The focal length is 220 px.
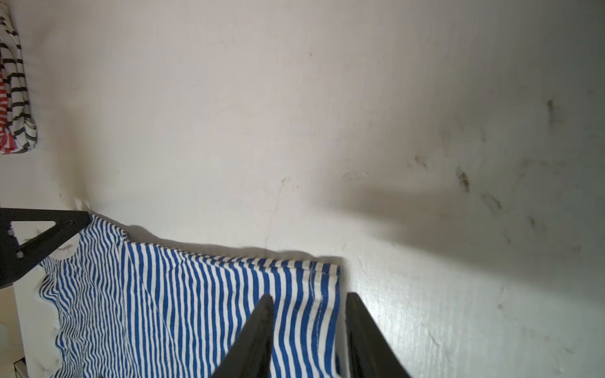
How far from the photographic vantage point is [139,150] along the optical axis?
0.211 metres

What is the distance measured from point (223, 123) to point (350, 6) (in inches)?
4.15

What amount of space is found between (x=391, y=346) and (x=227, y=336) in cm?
9.9

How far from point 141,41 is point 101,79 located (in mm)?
75

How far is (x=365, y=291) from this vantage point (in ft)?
0.415

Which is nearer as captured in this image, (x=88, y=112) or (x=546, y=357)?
(x=546, y=357)

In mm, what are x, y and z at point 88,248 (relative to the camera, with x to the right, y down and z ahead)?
(-273, 70, 288)

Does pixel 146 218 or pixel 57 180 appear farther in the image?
pixel 57 180

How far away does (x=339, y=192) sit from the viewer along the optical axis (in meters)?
0.126

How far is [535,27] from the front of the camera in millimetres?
81

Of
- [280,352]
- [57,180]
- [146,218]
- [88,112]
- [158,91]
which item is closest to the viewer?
[280,352]

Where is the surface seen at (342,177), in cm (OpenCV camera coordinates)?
(2.4, -0.6, 12.4)

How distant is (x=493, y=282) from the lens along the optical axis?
0.098 meters

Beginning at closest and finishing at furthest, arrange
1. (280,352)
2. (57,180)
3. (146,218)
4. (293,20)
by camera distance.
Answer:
(293,20), (280,352), (146,218), (57,180)

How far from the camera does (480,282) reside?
10.1cm

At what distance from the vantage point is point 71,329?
1.147 ft

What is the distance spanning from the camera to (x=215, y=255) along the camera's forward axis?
18.1cm

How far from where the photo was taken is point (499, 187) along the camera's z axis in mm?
93

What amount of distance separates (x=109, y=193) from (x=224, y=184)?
17.5cm

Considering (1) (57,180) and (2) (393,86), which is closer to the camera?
(2) (393,86)

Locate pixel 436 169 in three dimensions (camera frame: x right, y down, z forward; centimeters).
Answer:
(6.5, -0.9, 10.3)

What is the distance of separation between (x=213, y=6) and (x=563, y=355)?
0.855 ft

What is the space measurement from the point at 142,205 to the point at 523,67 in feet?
0.945
